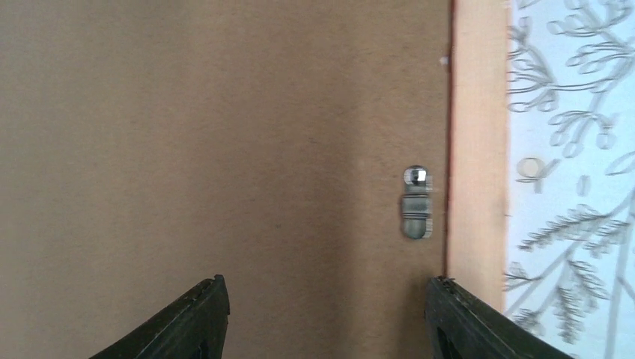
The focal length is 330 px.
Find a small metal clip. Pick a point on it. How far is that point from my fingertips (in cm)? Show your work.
Where the fingertips would meet: at (325, 295), depth ≈ 9.5 cm
Small metal clip: at (417, 213), depth ≈ 10.2 cm
Forward = object depth - fingertip depth = 10.2 - 9.5 = 0.7 cm
Right of the fingertips ≈ 2.9 cm
Down from the fingertips ≈ -2.3 cm
Total distance = √(forward² + right² + down²) = √(0.7² + 2.9² + (-2.3)²) = 3.8 cm
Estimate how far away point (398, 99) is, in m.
0.105
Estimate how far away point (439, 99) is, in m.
0.101
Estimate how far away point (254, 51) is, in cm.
12.5
